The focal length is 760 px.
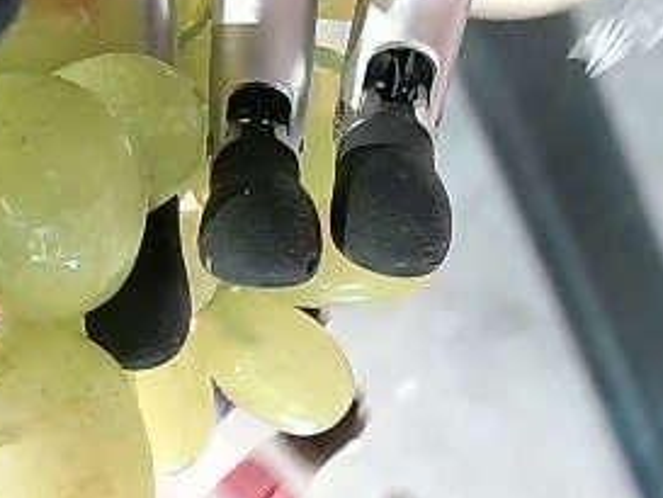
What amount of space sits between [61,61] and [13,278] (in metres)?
0.04

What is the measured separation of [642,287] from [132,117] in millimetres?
410

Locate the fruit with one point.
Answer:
[42, 188]

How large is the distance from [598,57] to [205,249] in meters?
0.35

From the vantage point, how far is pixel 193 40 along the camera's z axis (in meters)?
0.16

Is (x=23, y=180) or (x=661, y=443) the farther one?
(x=661, y=443)

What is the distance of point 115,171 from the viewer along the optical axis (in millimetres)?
98

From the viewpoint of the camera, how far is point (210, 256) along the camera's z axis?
0.381ft

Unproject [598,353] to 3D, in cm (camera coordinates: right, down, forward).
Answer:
(16.4, 6.7, 51.6)

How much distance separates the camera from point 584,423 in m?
0.55

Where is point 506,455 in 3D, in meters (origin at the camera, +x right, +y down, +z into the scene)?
(0.134, 0.162, 0.622)

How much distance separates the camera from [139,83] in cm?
12.1

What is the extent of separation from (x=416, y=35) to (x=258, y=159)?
0.107ft

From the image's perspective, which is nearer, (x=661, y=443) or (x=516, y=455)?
(x=661, y=443)

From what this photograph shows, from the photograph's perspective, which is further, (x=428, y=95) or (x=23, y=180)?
(x=428, y=95)

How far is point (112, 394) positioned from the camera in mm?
99

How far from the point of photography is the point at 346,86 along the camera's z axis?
0.457 feet

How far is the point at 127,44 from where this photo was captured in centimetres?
12.9
